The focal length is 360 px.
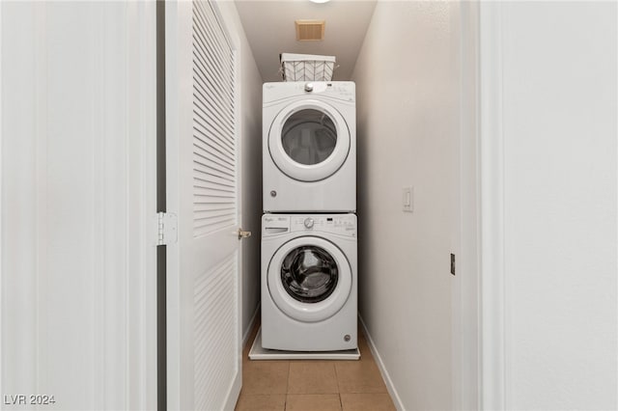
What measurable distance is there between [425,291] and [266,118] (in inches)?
60.7

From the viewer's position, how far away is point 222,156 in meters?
1.48

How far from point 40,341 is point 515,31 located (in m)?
1.05

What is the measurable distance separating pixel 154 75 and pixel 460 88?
2.25 feet

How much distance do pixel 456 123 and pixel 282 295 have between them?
1.80m

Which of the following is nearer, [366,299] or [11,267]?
[11,267]

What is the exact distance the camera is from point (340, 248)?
2318 millimetres

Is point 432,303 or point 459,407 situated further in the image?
point 432,303

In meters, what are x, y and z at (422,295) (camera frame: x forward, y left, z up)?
(1.39, -0.44, -0.35)

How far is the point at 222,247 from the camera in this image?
4.65 ft

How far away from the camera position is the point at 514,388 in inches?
26.4

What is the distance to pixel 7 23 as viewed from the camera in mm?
622

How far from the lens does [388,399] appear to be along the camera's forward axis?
180cm

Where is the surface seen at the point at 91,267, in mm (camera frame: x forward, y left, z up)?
(693, 417, -119)

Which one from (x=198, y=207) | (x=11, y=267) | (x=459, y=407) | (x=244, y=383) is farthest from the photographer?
(x=244, y=383)

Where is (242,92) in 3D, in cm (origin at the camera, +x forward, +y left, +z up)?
(241, 44, 76)

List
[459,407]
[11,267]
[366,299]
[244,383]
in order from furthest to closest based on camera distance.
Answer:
[366,299] → [244,383] → [459,407] → [11,267]

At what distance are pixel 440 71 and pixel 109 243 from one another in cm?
107

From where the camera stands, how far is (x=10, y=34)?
24.7 inches

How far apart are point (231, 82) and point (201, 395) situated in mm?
1279

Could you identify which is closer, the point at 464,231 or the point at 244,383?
the point at 464,231

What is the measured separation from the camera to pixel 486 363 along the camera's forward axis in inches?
26.6

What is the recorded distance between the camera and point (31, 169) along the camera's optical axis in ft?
2.14
